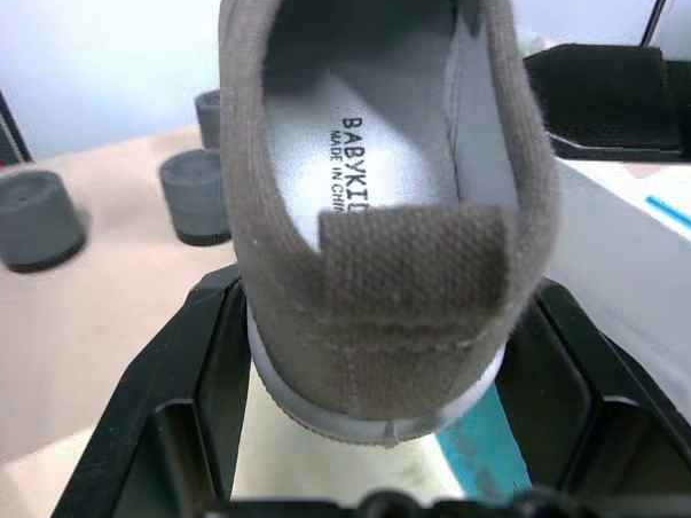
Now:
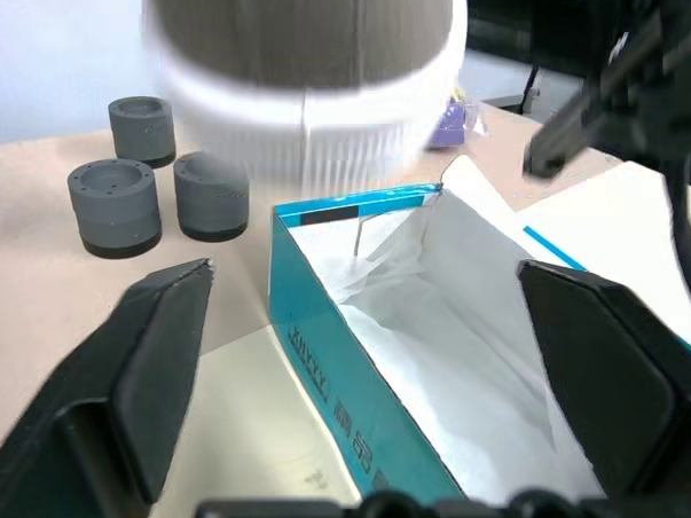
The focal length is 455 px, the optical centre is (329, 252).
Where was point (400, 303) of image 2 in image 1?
hidden
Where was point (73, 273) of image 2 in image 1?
[166, 260]
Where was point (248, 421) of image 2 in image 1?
hidden
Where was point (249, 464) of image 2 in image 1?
[340, 454]
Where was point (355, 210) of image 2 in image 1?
hidden
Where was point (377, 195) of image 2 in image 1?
hidden
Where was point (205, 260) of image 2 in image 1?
moved
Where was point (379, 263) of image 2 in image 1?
hidden
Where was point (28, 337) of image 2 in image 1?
[127, 322]
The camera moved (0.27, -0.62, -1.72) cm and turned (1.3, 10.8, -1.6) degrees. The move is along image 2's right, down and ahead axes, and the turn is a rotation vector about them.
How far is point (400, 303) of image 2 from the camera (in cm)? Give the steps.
Match in image 1: hidden, so can't triangulate
Estimated depth ≈ 32.4 cm
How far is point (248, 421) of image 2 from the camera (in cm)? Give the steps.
Match in image 1: hidden, so can't triangulate
Estimated depth ≈ 25.6 cm
